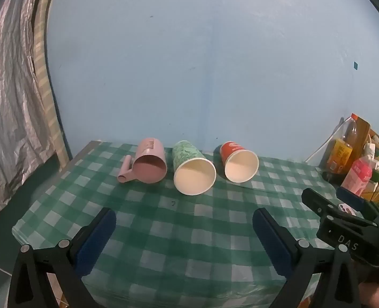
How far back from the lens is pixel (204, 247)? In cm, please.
Pixel (204, 247) lies at roughly 23.4 centimetres from the camera.

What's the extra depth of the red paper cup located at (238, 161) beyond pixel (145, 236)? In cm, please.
The additional distance from the camera to the red paper cup located at (238, 161), beyond pixel (145, 236), is 17.9 centimetres.

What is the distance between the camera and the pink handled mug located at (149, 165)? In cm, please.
From where the picture was taken, the pink handled mug located at (149, 165) is about 36.9 centimetres away.

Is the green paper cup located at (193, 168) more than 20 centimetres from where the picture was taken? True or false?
true

